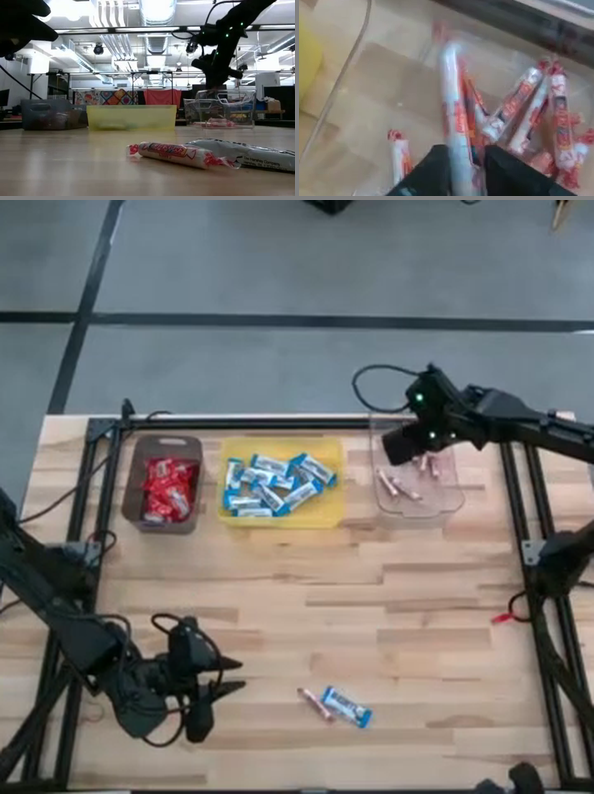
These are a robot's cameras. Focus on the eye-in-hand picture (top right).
**what correction lines the end effector up with the slim pink stick candy at <455, 103>? horizontal and vertical
Answer in millimetres. Number only. Count left and up as positive.**
[6, 17]

**Tell me the distance from the viewpoint to the slim pink stick candy at <455, 103>. Answer in millimetres. Number only.**
116

